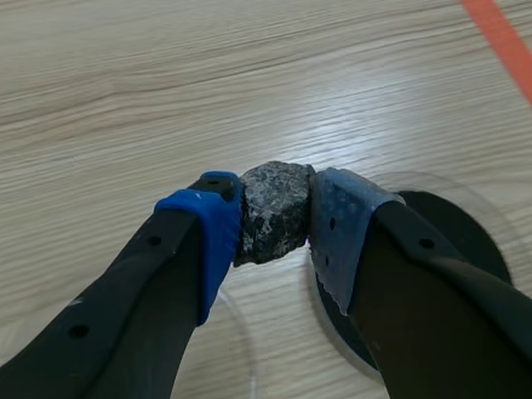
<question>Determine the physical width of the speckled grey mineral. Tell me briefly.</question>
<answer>That'd be about 19 millimeters.</answer>
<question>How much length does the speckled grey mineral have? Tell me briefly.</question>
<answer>close to 28 millimeters</answer>
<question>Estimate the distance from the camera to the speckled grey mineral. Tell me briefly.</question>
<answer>I'd estimate 130 millimeters.</answer>
